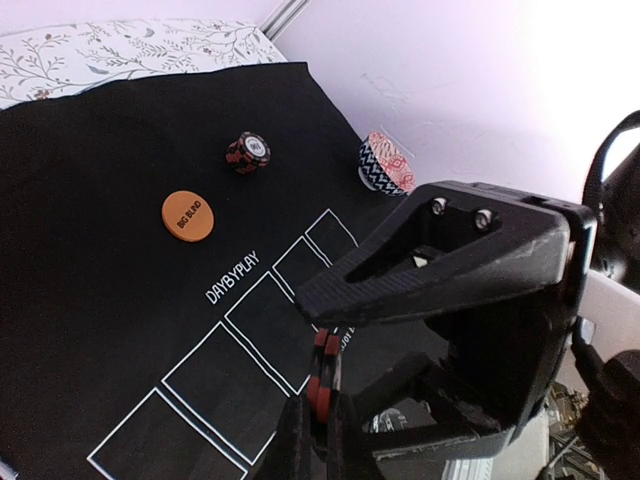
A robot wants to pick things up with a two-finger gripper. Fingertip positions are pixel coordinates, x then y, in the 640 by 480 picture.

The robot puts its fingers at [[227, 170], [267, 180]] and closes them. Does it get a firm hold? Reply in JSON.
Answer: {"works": false, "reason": "slips"}

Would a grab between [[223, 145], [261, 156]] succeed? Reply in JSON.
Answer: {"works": true}

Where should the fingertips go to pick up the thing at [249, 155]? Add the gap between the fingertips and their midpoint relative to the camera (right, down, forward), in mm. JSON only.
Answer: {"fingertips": [[224, 138], [265, 177]], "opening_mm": 63, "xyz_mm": [-79, -85, 360]}

